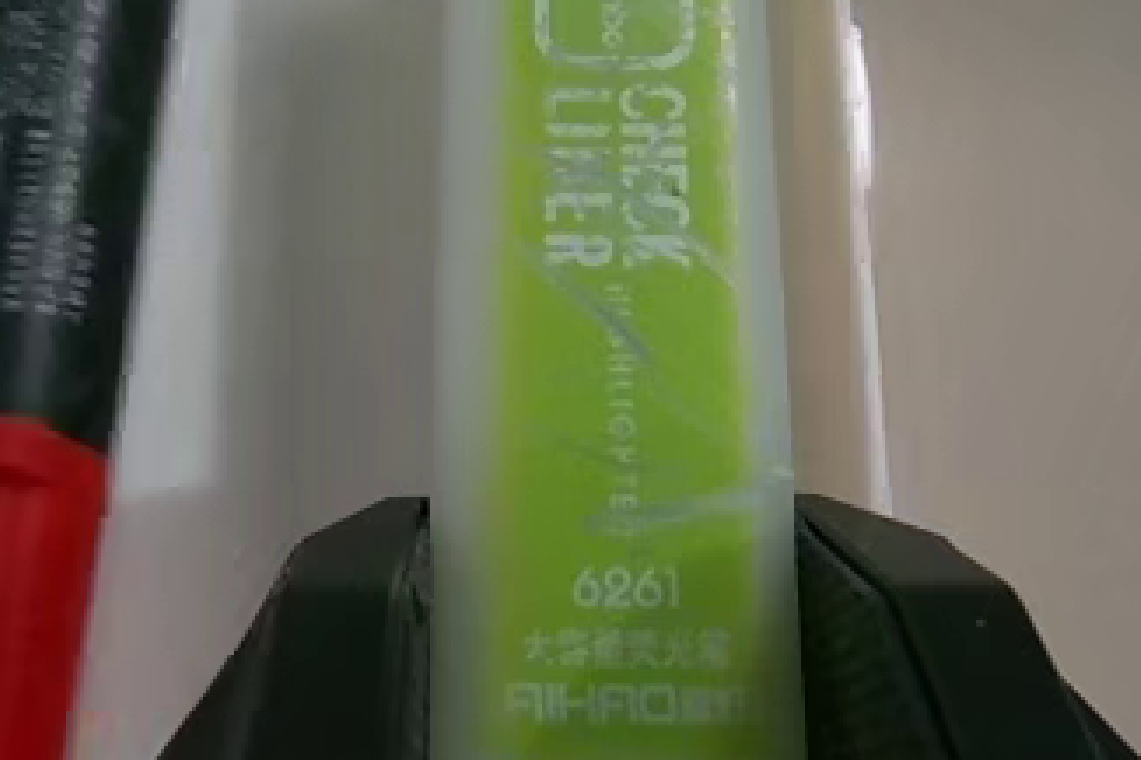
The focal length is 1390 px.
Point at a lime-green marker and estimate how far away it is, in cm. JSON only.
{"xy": [624, 222], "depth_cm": 9.6}
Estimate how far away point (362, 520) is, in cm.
9.4
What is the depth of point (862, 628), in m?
0.08
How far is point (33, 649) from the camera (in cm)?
11.7
